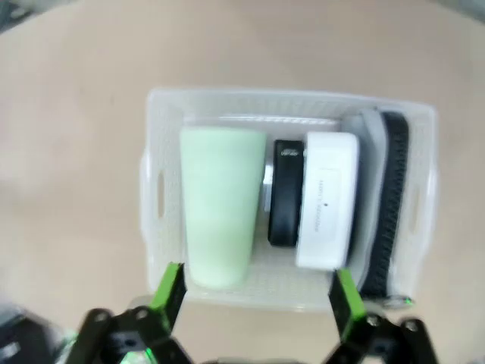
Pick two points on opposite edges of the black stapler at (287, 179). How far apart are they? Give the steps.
Real size ≈ 11.2 cm
Endpoints: (282, 247), (290, 140)
Size in pixels = √((290 - 282)² + (247 - 140)²) = 107 px
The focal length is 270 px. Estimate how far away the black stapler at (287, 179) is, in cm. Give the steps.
Depth = focal length × real size / size in pixels = 270 × 11.2 / 107 = 28.3 cm
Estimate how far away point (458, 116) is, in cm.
27.8
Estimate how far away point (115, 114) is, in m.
0.334
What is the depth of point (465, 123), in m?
0.278
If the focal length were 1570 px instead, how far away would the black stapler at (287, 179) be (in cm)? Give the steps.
Depth = focal length × real size / size in pixels = 1570 × 11.2 / 107 = 164.3 cm
